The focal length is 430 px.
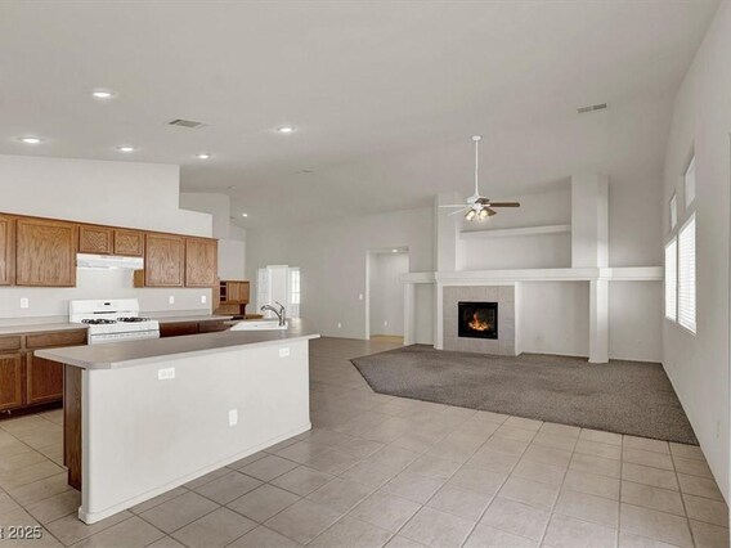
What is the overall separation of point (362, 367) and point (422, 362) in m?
1.12

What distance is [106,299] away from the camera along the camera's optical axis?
5757 millimetres

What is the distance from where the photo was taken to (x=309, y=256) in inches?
459

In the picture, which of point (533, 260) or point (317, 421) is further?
point (533, 260)

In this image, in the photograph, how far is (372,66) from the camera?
140 inches

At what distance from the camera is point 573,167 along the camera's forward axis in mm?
7041

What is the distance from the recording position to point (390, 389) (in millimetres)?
5523

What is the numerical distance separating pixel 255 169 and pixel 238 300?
142 inches

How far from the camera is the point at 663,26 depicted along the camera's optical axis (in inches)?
123

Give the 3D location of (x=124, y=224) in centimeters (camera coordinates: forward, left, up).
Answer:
(599, 328, 67)

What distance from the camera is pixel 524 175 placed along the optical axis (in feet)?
24.5

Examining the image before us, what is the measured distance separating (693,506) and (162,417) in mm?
3385

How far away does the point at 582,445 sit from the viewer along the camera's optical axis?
3.58 metres

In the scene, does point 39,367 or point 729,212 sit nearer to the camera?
point 729,212

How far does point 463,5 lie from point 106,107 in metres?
3.31

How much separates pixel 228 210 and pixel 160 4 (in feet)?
24.0

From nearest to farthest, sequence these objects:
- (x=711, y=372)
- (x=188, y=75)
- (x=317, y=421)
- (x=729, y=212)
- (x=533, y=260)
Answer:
1. (x=729, y=212)
2. (x=711, y=372)
3. (x=188, y=75)
4. (x=317, y=421)
5. (x=533, y=260)

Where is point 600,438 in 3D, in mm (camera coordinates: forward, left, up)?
(3748, -2086, -1455)

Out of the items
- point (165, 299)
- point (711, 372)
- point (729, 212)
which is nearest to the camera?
point (729, 212)

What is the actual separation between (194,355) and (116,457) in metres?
0.74

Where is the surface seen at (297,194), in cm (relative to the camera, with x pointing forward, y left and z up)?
(972, 150, 177)

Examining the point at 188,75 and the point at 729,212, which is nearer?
the point at 729,212

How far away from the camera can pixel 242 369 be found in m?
3.43
